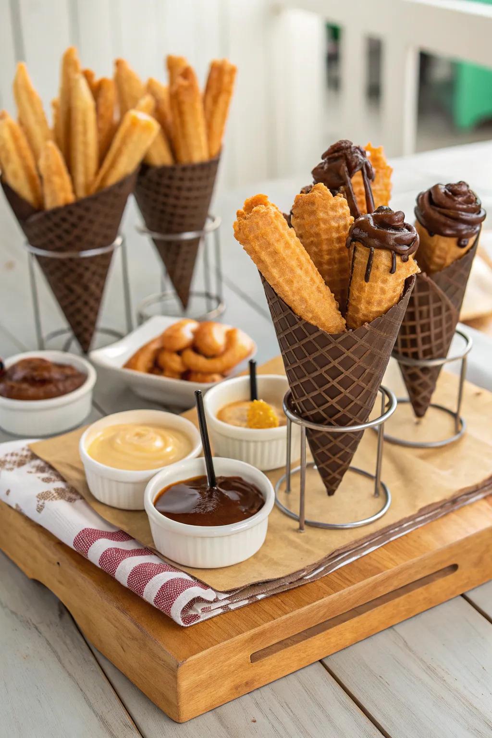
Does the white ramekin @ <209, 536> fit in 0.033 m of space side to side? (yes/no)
No.
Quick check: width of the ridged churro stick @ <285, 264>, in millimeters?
27
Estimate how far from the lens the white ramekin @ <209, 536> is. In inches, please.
30.5
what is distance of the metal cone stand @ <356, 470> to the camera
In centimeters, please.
88.9
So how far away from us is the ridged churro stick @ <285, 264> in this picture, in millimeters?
734
